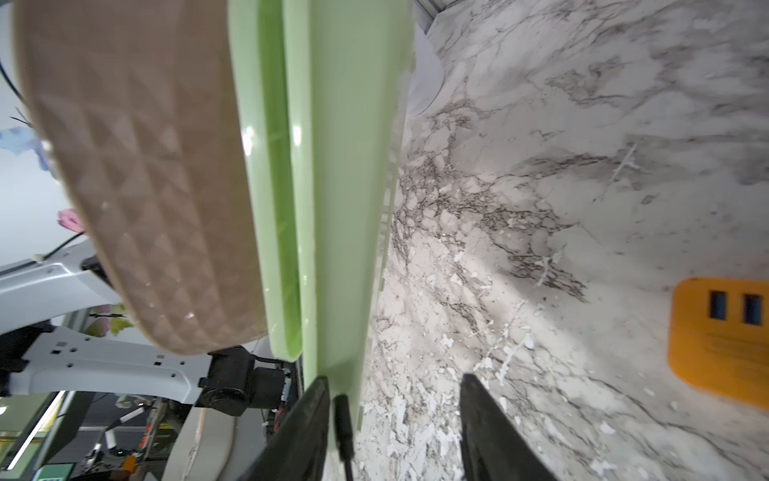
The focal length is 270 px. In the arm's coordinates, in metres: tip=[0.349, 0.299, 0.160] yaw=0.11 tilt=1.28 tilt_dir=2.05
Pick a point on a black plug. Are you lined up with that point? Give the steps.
Black plug: at (343, 421)
Where the gripper would land if lowered vertically: (567, 423)
Error right in the picture ≈ -0.012 m
Error up in the picture ≈ -0.009 m
Picture right, in the arm's axes = (cos(yaw), sin(yaw)) = (cos(0.11), sin(0.11)) = (0.994, 0.110)
Picture up, in the arm's axes = (-sin(yaw), cos(yaw)) = (-0.110, 0.994)
Move = error right · picture right + error up · picture up = -0.012 · (0.994, 0.110) + (-0.009) · (-0.110, 0.994) = (-0.011, -0.010) m
New position = tip + move = (0.349, 0.299) + (-0.011, -0.010) = (0.338, 0.289) m
Length of the move = √((-0.011)² + (-0.010)²) = 0.015 m
Lined up (within 0.02 m)? 0.015 < 0.02, so yes
